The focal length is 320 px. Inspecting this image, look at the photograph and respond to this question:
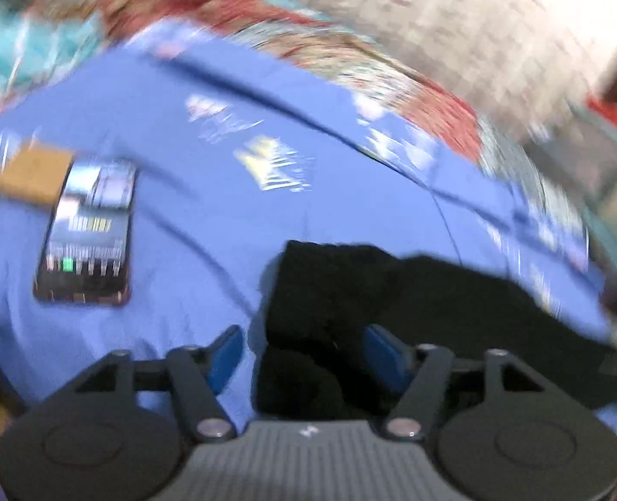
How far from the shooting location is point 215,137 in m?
0.391

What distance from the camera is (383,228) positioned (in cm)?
41.2

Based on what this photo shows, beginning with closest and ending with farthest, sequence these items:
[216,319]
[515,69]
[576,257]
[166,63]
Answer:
1. [216,319]
2. [166,63]
3. [576,257]
4. [515,69]

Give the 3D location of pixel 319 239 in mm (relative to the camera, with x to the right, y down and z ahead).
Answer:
(12, -11, 334)

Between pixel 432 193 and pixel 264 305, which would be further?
pixel 432 193

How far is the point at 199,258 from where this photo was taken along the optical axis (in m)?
0.246

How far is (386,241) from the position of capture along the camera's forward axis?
0.392 meters

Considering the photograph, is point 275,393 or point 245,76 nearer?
point 275,393

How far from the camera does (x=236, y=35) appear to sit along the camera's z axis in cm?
61.1

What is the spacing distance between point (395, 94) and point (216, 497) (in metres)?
0.769

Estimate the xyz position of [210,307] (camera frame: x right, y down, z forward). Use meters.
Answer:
(-0.071, 0.041, 0.222)

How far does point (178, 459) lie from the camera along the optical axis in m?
0.047

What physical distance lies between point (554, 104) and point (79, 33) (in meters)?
1.786

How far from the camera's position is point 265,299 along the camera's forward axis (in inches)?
9.78

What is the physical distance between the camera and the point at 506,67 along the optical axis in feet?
3.483

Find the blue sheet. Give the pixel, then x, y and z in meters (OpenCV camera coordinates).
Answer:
(214, 202), at (-0.090, -0.046, 0.300)

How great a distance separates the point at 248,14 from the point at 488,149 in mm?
758

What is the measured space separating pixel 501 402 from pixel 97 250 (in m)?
0.248
